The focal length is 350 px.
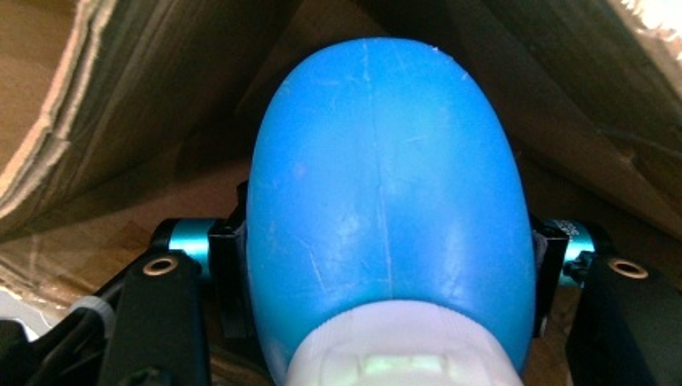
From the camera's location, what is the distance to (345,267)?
0.07 meters

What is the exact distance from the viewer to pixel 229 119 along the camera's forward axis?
0.20m

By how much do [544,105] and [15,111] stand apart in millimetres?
146

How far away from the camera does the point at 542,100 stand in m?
0.10

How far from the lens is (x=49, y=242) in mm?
71

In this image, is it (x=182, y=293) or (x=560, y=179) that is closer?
(x=182, y=293)

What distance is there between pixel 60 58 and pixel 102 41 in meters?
0.11

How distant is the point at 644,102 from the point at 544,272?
41 millimetres

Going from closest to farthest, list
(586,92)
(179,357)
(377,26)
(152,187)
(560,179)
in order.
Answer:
(179,357) < (586,92) < (152,187) < (560,179) < (377,26)

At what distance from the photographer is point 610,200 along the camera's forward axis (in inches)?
4.87

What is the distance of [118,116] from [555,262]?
0.10m

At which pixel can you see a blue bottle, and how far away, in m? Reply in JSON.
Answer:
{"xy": [386, 211], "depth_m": 0.067}

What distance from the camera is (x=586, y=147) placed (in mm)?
104

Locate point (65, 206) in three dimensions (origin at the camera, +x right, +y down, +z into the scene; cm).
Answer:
(-6.4, 0.3, 8.0)

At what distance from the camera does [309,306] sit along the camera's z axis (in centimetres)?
6.6

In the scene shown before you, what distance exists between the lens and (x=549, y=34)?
0.07m

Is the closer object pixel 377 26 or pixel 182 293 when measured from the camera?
pixel 182 293

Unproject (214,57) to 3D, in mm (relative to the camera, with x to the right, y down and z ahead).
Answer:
(-41, -44, 113)
